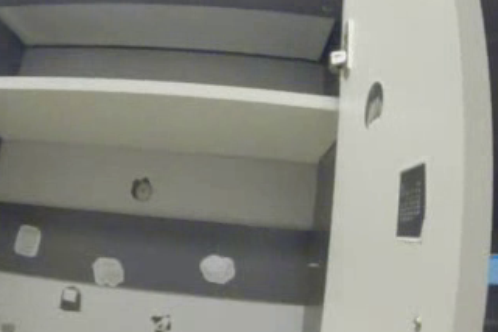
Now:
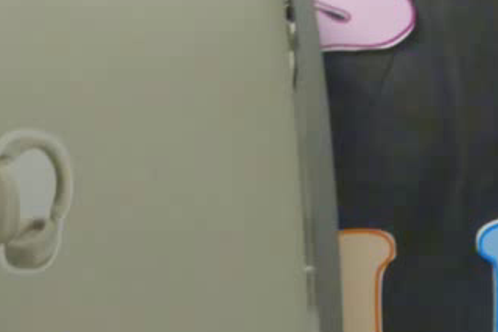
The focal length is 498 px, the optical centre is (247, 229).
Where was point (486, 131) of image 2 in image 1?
hidden
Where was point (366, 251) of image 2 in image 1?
hidden
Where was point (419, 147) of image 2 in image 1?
hidden
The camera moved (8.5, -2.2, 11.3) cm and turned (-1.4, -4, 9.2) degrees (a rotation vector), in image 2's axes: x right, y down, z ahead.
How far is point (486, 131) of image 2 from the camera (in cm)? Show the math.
Same point in image 1: hidden, so can't triangulate
Depth ≈ 68.7 cm
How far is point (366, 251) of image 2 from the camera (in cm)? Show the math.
Same point in image 1: hidden, so can't triangulate
Depth ≈ 68.7 cm
